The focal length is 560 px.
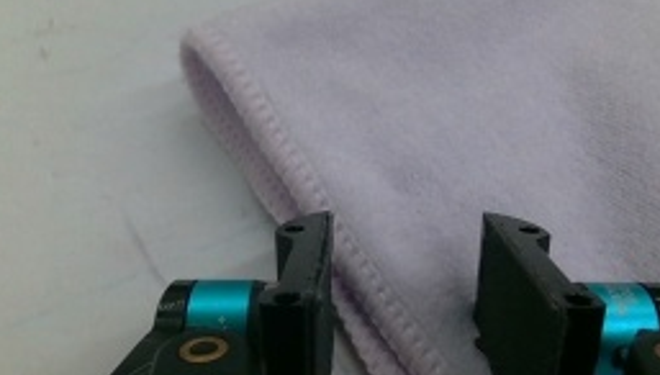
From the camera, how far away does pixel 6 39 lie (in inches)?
5.92

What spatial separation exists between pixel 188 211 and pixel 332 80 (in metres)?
0.043

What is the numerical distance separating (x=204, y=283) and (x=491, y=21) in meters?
0.113

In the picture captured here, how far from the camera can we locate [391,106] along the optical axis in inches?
5.06

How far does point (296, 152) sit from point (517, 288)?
4.8 centimetres

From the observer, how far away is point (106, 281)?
0.111m

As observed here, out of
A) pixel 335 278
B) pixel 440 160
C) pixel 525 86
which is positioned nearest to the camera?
pixel 335 278

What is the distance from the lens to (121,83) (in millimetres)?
143

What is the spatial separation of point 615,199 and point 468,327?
0.051 m

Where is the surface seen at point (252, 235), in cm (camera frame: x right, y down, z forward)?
(-1.6, 1.0, 11.6)

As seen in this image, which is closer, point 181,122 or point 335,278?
point 335,278

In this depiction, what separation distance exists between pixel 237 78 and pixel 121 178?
0.036 meters

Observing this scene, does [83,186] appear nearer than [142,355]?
No

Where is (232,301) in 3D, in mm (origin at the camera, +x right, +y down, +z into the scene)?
(-14, 16, 79)

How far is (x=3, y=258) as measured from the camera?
4.44 inches

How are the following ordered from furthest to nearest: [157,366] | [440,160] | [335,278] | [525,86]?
[525,86], [440,160], [335,278], [157,366]

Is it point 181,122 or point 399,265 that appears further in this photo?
point 181,122

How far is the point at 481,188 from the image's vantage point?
0.379 feet

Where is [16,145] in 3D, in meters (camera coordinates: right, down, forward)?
(-0.071, -0.009, 0.130)

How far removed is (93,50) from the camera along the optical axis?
0.150 metres

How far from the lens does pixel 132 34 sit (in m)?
0.154

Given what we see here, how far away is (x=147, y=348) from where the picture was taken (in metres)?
0.073
